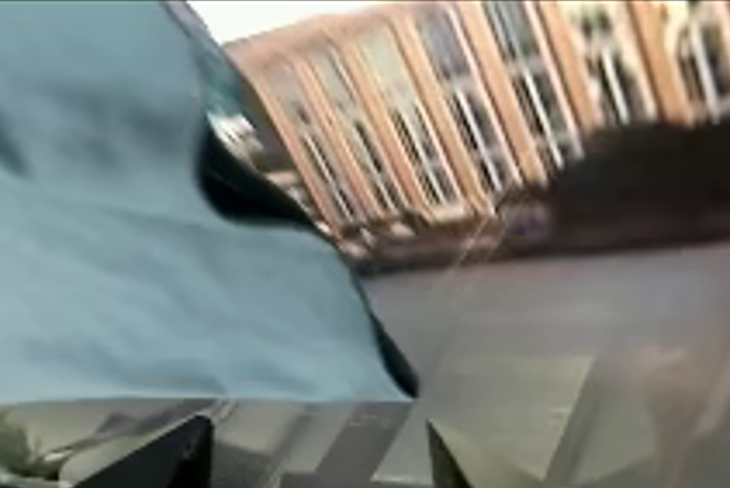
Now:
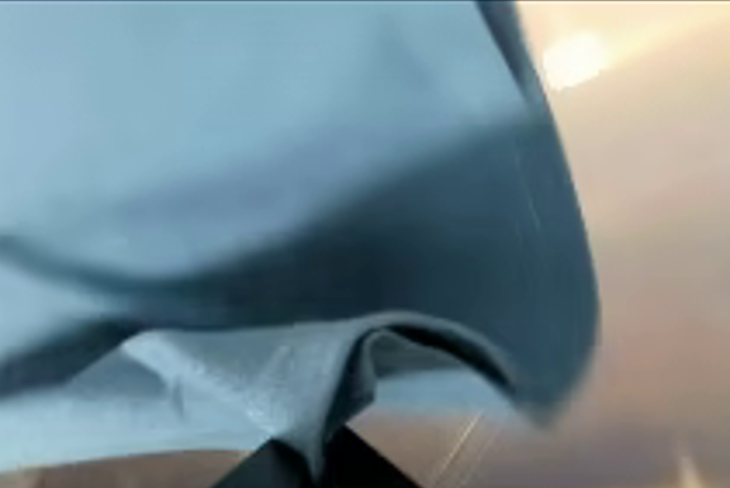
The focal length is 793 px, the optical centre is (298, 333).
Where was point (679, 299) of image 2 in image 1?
[505, 338]
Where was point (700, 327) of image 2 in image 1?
[528, 363]
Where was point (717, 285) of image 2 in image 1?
[538, 329]
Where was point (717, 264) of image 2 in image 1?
[535, 310]
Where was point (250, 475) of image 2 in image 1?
on the gripper
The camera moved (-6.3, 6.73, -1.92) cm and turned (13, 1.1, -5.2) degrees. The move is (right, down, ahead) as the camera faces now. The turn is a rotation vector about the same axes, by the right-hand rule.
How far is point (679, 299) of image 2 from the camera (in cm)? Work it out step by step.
Same point in image 1: (505, 338)
Lens distortion: small
Without the rotation = (505, 338) rotated by (-13, -1.1, 5.2) degrees = (485, 539)
Parallax in y = 539 - 299 = 240 px
Pixels from centre = 539 - 333 = 206 px
Depth = (focal length * move down - pixels from centre * move ahead) / parallax = (793 * 6.73 - 206 * (-1.92)) / 240 = (5336.89 - (-395.52)) / 240 = 5732.41 / 240 = 23.9 cm
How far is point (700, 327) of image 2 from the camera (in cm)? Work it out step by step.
Same point in image 1: (528, 363)
Lens distortion: small
Without the rotation = (528, 363) rotated by (-13, -1.1, 5.2) degrees = (508, 568)
Parallax in y = 568 - 327 = 241 px
Pixels from centre = 568 - 333 = 235 px
Depth = (focal length * move down - pixels from centre * move ahead) / parallax = (793 * 6.73 - 235 * (-1.92)) / 241 = (5336.89 - (-451.2)) / 241 = 5788.09 / 241 = 24.0 cm
